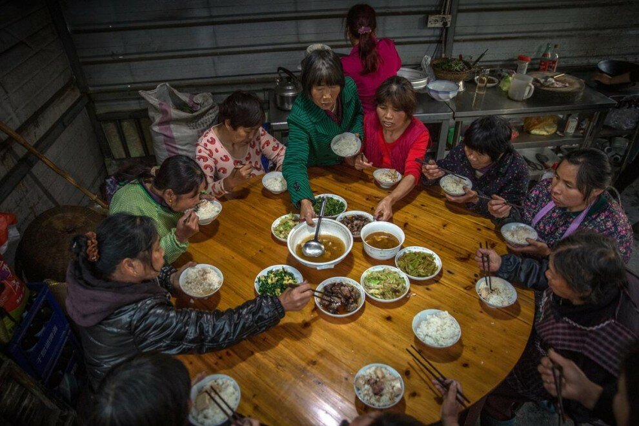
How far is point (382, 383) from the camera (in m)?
1.924
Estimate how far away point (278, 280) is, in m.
2.547
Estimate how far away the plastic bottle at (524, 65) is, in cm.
580.9
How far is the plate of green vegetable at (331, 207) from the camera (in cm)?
319.3
